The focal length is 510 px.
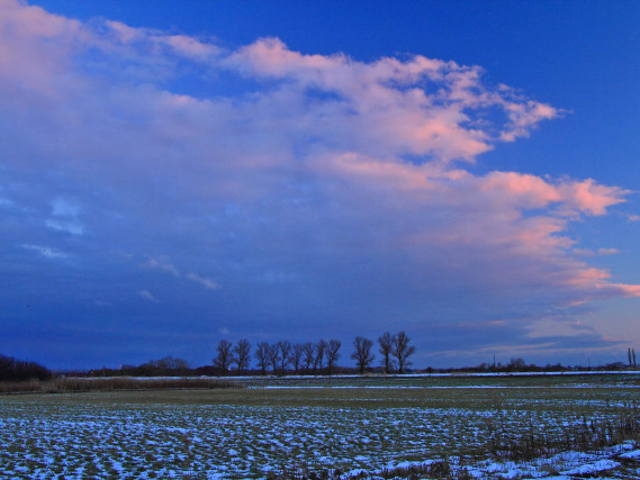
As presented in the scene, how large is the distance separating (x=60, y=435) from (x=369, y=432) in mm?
13602

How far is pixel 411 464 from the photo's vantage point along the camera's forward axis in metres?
14.4

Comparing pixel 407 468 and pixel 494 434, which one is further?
pixel 494 434

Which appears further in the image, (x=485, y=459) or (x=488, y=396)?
(x=488, y=396)

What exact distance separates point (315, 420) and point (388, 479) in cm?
1584

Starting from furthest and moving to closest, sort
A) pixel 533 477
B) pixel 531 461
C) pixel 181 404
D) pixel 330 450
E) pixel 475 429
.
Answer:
pixel 181 404
pixel 475 429
pixel 330 450
pixel 531 461
pixel 533 477

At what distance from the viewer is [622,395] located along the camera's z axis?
43415 millimetres

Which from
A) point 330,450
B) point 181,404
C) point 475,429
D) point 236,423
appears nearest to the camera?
point 330,450

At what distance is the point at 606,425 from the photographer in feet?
71.2

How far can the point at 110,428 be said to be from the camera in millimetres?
25100

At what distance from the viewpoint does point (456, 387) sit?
233 feet

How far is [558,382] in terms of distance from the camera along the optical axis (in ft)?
252

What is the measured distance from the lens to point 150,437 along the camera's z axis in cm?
2174

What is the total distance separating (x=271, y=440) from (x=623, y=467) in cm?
1276

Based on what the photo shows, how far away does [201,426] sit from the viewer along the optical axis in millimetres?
26043

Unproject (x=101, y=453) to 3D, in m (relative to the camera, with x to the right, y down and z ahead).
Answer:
(-7.56, 7.43, 17.98)

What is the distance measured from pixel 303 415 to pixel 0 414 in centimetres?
2148

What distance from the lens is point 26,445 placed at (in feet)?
65.1

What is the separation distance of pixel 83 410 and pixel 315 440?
24.3m

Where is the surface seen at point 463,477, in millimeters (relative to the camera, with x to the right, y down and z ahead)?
(3401, 5614, 12057)

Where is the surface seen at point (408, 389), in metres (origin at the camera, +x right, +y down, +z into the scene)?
(11.43, 19.28, 65.75)

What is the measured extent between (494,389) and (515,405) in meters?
27.3

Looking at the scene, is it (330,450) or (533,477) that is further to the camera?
(330,450)
